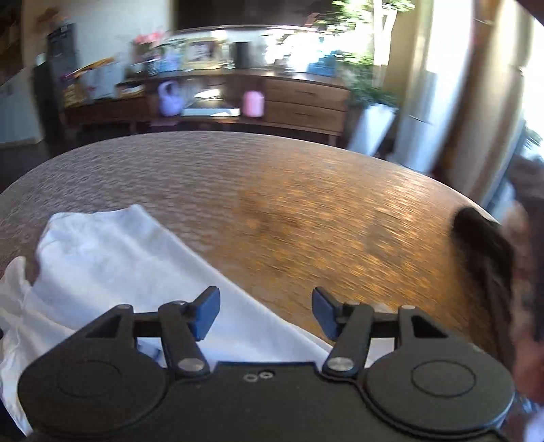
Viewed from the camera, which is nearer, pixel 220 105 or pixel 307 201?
pixel 307 201

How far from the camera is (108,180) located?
0.413m

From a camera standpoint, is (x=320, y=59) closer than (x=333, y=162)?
No

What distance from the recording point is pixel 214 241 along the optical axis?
0.309m

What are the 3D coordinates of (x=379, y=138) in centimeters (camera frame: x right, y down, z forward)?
(72.0, -60.2, 142.6)

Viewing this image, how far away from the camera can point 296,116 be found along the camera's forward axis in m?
1.398

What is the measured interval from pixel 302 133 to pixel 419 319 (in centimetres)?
160.6

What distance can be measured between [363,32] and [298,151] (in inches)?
50.03

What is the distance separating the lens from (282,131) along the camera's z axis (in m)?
1.546

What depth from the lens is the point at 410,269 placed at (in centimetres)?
29.0

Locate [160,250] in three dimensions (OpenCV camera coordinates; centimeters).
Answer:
(-13.1, 2.3, 28.7)

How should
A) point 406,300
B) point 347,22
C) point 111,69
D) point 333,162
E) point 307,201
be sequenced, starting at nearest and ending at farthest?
point 406,300
point 307,201
point 333,162
point 347,22
point 111,69

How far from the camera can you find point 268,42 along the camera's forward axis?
1365 millimetres

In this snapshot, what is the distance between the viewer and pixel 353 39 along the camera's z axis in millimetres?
1135

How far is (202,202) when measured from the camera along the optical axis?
0.365 meters

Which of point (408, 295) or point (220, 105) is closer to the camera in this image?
point (408, 295)

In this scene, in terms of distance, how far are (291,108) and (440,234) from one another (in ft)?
4.190

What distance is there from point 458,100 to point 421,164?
1.657ft

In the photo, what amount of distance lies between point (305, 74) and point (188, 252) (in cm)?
150.6

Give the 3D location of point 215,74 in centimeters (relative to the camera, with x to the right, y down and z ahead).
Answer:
(-33.2, -99.4, 134.8)

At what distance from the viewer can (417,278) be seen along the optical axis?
280 millimetres

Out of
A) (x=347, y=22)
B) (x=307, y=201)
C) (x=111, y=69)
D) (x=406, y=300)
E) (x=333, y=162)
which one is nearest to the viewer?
(x=406, y=300)

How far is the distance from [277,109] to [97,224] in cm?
133.7
